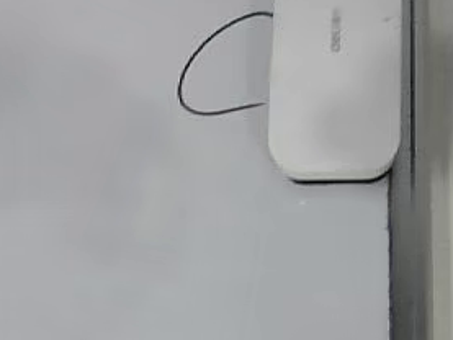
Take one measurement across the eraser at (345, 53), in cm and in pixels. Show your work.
Physical size: about 6.2 cm
Edges: (272, 53), (401, 53)
Size in the image = 401 - 272 = 129 px
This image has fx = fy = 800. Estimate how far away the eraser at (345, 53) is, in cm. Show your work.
Depth = focal length * physical size / size in the image = 800 * 6.2 / 129 = 38.4 cm
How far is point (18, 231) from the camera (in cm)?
40.1
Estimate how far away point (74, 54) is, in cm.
42.6
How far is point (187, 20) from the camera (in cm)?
42.6
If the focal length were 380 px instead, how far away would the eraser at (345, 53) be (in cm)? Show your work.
Depth = focal length * physical size / size in the image = 380 * 6.2 / 129 = 18.3 cm
